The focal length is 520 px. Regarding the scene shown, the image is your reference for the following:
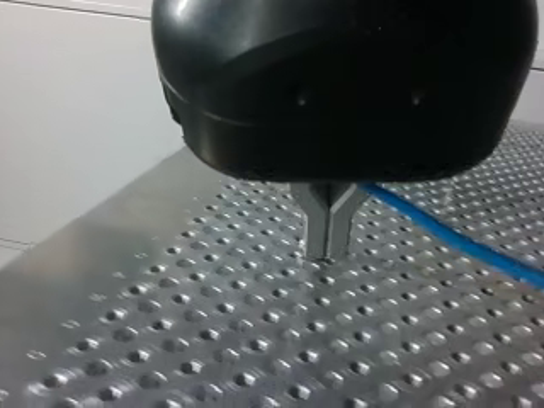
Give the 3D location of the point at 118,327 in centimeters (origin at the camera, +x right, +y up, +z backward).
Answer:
(-6.0, -4.9, -20.4)

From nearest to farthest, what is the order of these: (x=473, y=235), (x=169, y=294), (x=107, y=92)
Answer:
(x=169, y=294) → (x=473, y=235) → (x=107, y=92)

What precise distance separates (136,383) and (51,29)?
126.9 centimetres

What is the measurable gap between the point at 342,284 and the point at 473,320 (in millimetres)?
62

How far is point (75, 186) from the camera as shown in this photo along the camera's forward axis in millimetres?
1418

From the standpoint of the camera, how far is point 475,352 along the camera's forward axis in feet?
0.693

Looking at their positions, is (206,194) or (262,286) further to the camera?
(206,194)

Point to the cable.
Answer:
(507, 266)

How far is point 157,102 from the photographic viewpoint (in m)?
1.271

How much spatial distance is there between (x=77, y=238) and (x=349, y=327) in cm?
14.5

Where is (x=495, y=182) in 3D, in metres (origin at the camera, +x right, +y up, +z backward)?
(0.186, 0.018, -0.426)

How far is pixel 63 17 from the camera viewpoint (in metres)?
1.238

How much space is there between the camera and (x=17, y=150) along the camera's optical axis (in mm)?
1411

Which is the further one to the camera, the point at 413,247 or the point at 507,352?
the point at 413,247

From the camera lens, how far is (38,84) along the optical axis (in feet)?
4.334

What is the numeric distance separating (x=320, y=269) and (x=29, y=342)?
5.34 inches

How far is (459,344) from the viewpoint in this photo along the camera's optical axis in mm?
215

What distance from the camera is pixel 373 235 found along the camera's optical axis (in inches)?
12.11
